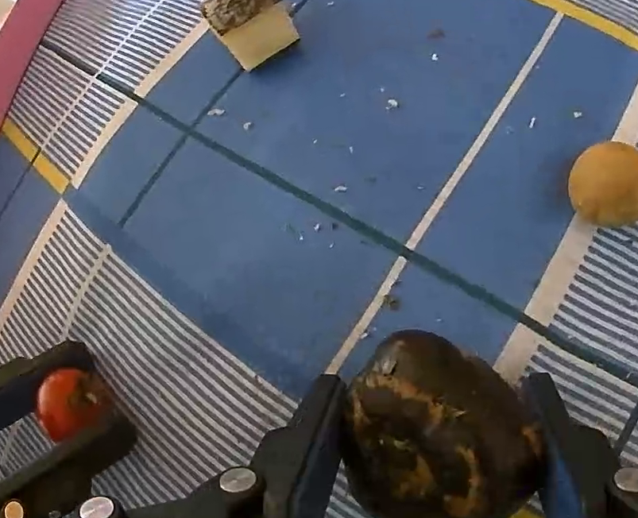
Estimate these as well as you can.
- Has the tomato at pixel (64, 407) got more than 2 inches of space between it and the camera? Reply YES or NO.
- YES
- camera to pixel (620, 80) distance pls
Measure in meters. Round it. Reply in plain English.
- The estimated depth of pixel (620, 80) from the camera is 0.13 meters.
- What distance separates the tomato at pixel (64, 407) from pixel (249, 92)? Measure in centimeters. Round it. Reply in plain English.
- The estimated distance from pixel (249, 92) to the tomato at pixel (64, 407) is 12 centimeters.
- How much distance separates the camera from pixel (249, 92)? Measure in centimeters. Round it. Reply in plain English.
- Measured from the camera, pixel (249, 92) is 17 centimeters away.
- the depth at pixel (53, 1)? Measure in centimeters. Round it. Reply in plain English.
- Pixel (53, 1) sits 24 centimeters from the camera.
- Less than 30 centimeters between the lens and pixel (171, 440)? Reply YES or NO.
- YES
